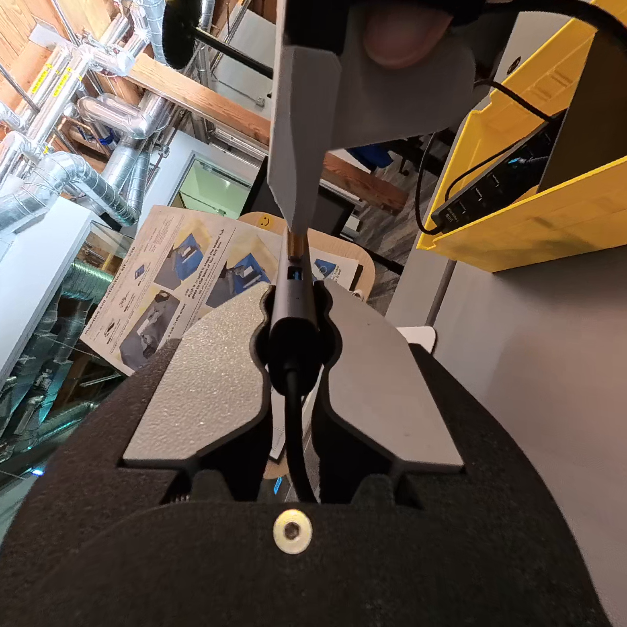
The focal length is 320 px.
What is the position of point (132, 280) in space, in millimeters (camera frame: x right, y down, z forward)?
(-317, -59, 544)

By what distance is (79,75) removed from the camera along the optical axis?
229.3cm

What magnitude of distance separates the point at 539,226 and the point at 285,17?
29.9 centimetres

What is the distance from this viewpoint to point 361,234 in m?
4.32

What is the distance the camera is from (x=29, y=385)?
317.4cm

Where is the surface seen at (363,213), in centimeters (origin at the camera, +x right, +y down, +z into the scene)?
(70.2, -146.2, 467.7)

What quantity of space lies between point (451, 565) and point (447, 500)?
1.2cm

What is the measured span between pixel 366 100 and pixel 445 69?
2.4 cm

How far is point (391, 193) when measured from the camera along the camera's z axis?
3.11m

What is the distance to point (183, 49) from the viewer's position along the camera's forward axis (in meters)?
1.71

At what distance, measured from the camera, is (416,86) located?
0.305ft

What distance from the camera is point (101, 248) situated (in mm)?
3340

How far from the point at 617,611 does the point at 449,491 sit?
0.815 feet

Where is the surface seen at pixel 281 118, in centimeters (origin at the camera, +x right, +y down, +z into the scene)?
(-1.0, -5.6, 9.0)

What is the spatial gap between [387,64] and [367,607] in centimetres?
11.6

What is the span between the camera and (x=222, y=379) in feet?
0.26

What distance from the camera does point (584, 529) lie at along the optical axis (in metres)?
0.23
